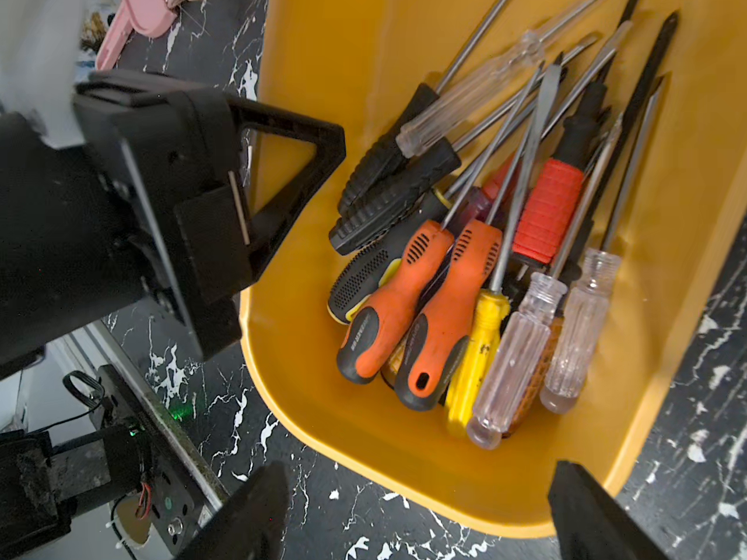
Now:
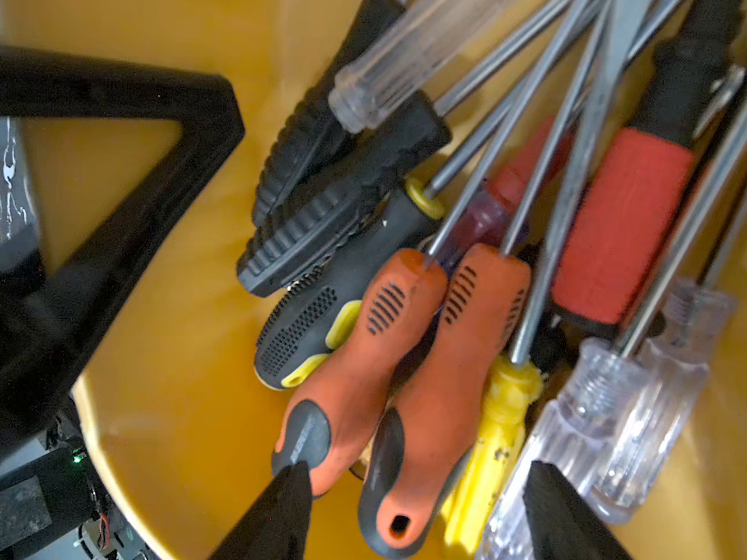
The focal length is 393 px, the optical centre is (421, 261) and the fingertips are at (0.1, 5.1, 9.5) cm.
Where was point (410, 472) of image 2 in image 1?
[430, 344]
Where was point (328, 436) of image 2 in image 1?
[378, 328]
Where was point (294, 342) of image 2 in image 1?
[359, 284]
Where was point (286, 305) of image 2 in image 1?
[355, 262]
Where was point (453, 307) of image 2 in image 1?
[459, 252]
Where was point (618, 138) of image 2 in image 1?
[546, 163]
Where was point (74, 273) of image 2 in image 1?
[262, 218]
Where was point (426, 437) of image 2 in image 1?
[440, 323]
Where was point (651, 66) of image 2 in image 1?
[562, 129]
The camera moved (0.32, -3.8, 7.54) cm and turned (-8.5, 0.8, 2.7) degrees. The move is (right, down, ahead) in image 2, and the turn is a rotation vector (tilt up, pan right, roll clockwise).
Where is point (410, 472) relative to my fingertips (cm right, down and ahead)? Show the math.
Match in image 1: (430, 344)
Lens distortion: small
Corrected for the turn = (430, 344) rotated by (8.5, -0.8, -2.7) degrees = (427, 284)
Parallax in y = 284 - 472 = -188 px
Pixels from centre = 284 - 261 = 23 px
Depth = (focal length * move down - pixels from centre * move ahead) / parallax = (393 * (-3.8) - 23 * 7.54) / (-188) = (-1493.4 - 173.42) / (-188) = -1666.82 / (-188) = 8.9 cm
Right of the camera: about -0.3 cm
Down from the camera: about 4.4 cm
Offset = (right, down, depth) - fingertips = (-0.3, 4.4, 8.9) - (0.1, 5.1, 9.5) = (-0.4, -0.7, -0.6) cm
Between the fingers? yes
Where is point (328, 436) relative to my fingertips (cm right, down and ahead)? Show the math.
Match in image 1: (378, 328)
Lens distortion: small
Corrected for the turn = (378, 328) rotated by (8.5, -0.8, -2.7) degrees = (375, 271)
Parallax in y = 271 - 436 = -165 px
Pixels from centre = 271 - 261 = 10 px
Depth = (focal length * move down - pixels from centre * move ahead) / parallax = (393 * (-3.8) - 10 * 7.54) / (-165) = (-1493.4 - 75.4) / (-165) = -1568.8 / (-165) = 9.5 cm
Right of the camera: about -2.3 cm
Down from the camera: about 4.0 cm
Offset = (right, down, depth) - fingertips = (-2.3, 4.0, 9.5) - (0.1, 5.1, 9.5) = (-2.4, -1.1, 0.0) cm
Between the fingers? maybe
